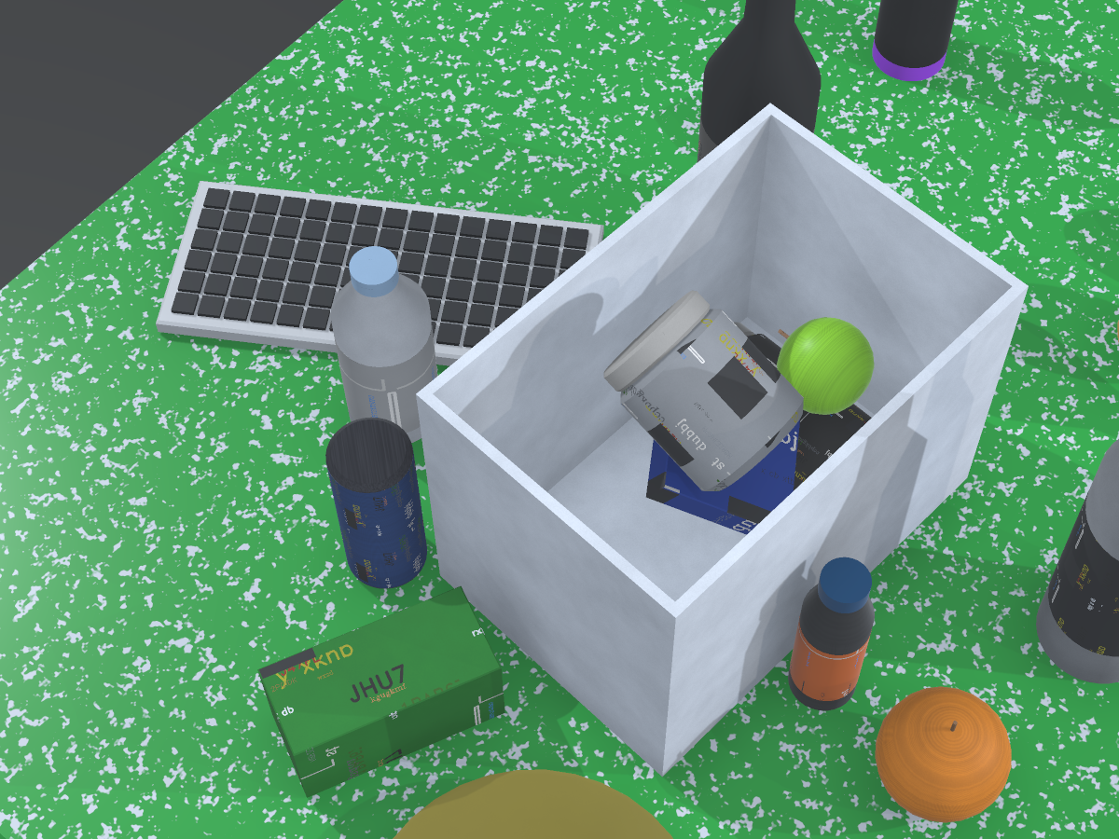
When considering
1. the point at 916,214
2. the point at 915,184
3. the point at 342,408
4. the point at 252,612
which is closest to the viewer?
the point at 916,214

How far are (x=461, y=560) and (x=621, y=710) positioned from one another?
0.461 ft

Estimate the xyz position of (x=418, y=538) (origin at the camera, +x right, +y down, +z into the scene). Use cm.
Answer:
(-9.0, 7.6, 127.0)

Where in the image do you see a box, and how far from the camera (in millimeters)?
(384, 691), 1189 millimeters

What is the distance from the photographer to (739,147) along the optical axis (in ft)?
4.006

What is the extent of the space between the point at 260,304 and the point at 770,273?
35.9 centimetres

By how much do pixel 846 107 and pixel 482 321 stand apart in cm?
34.3

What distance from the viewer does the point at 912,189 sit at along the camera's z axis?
1473 millimetres

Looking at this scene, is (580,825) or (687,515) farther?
(687,515)

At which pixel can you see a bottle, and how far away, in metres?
(383,340), 1.259 metres

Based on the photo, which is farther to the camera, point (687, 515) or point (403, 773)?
point (687, 515)

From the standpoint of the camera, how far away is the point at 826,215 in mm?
1252

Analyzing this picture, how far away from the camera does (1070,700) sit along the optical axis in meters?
1.254

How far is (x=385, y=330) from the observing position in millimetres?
1256

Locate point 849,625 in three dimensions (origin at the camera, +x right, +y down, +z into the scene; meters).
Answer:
(0.170, 0.121, 1.162)

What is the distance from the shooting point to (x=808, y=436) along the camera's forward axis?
4.160 feet

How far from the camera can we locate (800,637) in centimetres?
119.8

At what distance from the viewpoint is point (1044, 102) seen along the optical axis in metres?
1.516

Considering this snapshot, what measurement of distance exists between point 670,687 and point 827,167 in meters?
0.336
